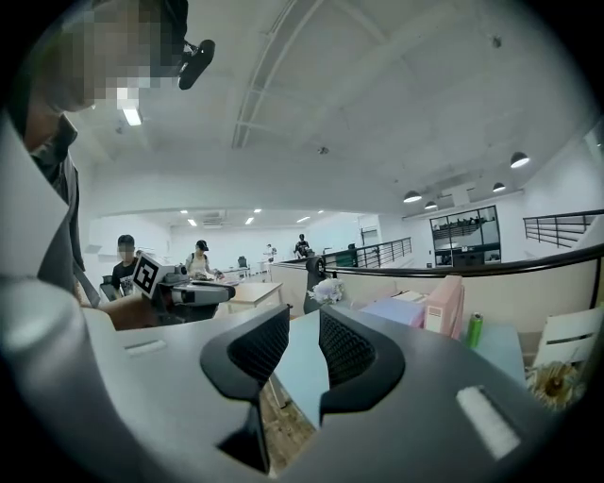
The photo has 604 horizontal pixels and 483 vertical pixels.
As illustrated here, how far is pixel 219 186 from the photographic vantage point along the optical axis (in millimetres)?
2264

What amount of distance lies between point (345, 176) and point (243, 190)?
8.649 ft

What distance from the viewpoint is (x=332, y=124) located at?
2.270m

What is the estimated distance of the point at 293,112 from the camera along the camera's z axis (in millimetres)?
1916

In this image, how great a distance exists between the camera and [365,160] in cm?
334.3

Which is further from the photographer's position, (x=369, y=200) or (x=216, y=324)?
(x=369, y=200)

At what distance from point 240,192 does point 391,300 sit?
2699 mm

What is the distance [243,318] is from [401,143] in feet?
13.512

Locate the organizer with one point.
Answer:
(444, 305)

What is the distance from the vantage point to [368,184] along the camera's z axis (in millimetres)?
4080

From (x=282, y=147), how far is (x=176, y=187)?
225.6 cm

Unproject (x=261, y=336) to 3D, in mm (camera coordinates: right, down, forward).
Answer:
(-25, 62, 74)

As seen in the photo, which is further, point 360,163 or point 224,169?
point 360,163

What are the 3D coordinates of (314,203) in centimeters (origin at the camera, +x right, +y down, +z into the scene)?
(26.7, -74.7, 325.4)

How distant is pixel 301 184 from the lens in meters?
3.062

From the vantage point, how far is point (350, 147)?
2.899 meters

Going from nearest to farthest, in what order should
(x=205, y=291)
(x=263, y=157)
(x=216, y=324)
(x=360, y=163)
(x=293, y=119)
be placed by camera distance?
(x=216, y=324) < (x=205, y=291) < (x=293, y=119) < (x=263, y=157) < (x=360, y=163)

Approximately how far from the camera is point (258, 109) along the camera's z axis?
1678 millimetres
